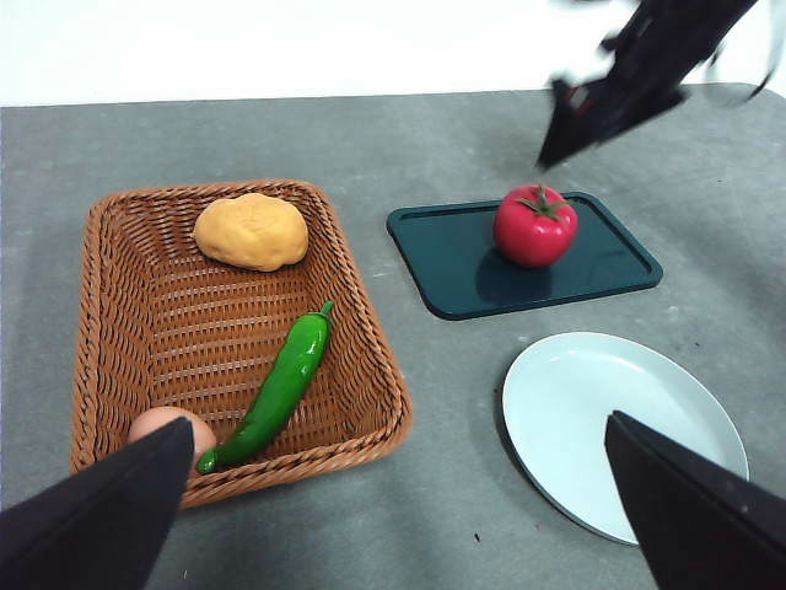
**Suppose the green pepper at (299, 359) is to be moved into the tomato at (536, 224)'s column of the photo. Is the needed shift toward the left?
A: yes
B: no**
B: no

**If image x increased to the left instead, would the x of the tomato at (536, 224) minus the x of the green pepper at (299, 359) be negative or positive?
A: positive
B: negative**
B: negative

